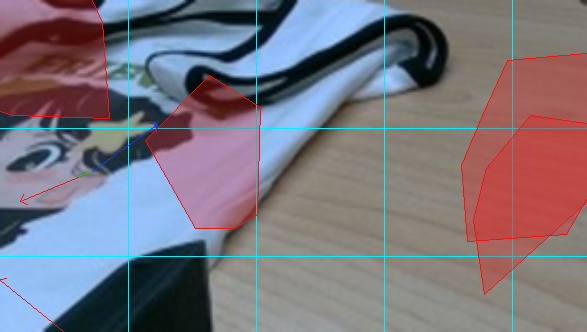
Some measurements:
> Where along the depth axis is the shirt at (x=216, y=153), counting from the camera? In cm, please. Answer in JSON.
{"estimate_cm": 27.4}
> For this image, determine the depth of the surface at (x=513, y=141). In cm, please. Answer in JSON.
{"estimate_cm": 24.8}
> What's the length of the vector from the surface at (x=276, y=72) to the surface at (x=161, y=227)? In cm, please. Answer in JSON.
{"estimate_cm": 11.1}
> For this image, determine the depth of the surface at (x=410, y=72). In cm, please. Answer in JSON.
{"estimate_cm": 30.2}
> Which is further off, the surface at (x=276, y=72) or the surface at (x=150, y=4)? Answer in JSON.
{"estimate": "surface at (x=150, y=4)"}
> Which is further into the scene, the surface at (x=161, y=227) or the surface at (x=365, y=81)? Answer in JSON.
{"estimate": "surface at (x=365, y=81)"}
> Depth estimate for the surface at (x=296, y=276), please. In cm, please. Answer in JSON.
{"estimate_cm": 20.0}
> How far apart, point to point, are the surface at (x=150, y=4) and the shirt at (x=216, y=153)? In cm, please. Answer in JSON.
{"estimate_cm": 21.4}
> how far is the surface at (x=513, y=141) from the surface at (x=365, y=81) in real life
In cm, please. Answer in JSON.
{"estimate_cm": 8.4}
